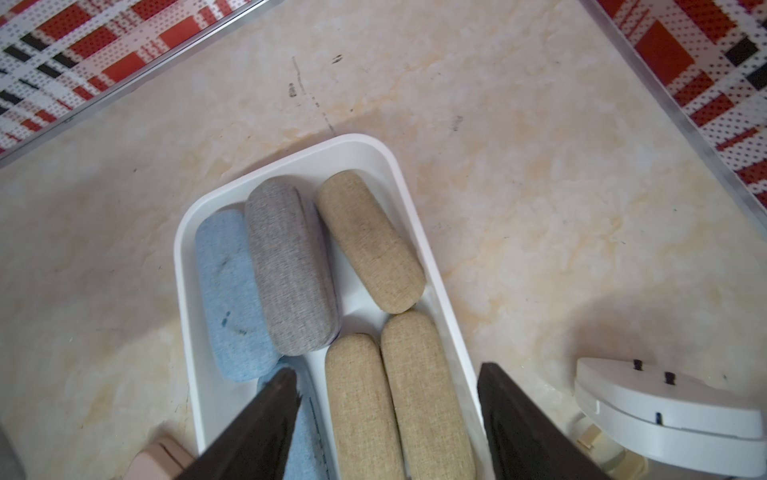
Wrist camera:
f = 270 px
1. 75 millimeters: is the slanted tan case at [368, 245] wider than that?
no
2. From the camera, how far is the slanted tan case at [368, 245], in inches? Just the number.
11.3
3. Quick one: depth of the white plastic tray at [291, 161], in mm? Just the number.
281
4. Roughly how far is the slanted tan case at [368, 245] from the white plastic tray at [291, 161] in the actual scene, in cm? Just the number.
11.5
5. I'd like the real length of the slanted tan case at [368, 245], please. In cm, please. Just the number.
16.4
